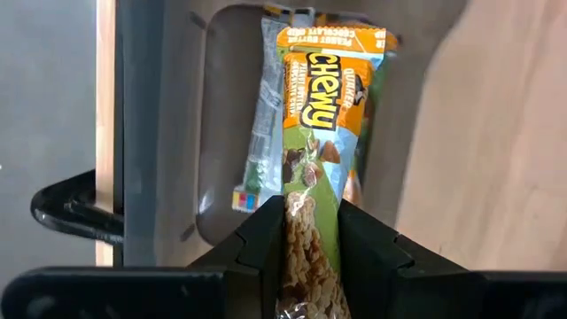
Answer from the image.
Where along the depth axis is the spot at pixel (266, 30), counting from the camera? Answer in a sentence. The spot at pixel (266, 30) appears at a camera distance of 0.194 meters.
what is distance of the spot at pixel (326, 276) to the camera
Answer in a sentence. From the viewpoint of this photo, the spot at pixel (326, 276) is 0.090 meters away.
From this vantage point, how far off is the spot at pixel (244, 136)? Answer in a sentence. The estimated depth of the spot at pixel (244, 136) from the camera is 0.212 meters.
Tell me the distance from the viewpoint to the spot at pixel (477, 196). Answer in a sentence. From the lens, the spot at pixel (477, 196) is about 0.214 meters away.
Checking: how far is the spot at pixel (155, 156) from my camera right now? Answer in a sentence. Looking through the camera, the spot at pixel (155, 156) is about 0.218 meters away.
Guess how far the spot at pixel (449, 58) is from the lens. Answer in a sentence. The picture puts the spot at pixel (449, 58) at a depth of 0.196 meters.
